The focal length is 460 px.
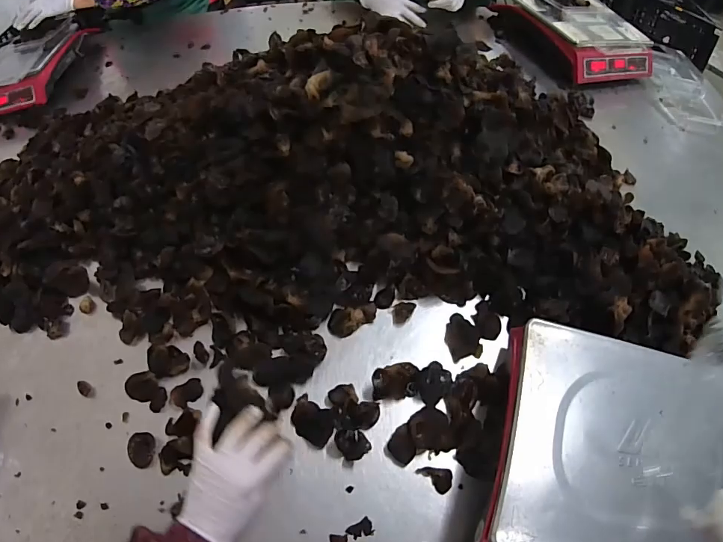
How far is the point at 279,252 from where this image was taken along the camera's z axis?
1.829ft

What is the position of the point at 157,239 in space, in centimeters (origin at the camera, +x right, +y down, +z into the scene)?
(-27.6, -4.7, 58.0)

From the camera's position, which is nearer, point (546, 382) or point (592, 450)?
point (592, 450)

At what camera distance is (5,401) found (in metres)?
0.470

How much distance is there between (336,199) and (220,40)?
2.247ft

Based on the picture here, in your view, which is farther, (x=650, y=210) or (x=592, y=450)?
(x=650, y=210)

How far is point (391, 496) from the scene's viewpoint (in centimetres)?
43.9

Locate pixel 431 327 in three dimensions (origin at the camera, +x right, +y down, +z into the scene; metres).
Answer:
(0.086, 0.068, 0.552)

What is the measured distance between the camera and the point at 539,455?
0.361 meters

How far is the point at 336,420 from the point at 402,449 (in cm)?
7.7

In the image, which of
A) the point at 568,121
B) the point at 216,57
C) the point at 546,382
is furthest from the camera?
the point at 216,57

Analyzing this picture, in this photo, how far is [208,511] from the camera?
37.3cm

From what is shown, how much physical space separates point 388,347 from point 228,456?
8.83 inches

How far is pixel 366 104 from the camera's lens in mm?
517

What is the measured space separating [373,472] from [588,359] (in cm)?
25.2

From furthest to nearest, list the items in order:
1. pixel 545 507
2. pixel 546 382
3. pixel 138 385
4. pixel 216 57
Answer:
pixel 216 57 > pixel 138 385 > pixel 546 382 > pixel 545 507

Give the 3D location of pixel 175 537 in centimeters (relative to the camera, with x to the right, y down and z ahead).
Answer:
(-17.1, 24.6, 34.9)

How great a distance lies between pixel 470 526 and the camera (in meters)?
0.420

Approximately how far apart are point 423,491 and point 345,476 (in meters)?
0.084

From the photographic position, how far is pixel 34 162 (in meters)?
0.634

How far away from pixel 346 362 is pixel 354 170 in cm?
23.8

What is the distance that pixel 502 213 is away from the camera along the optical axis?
0.551 metres

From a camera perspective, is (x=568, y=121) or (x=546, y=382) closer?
(x=546, y=382)
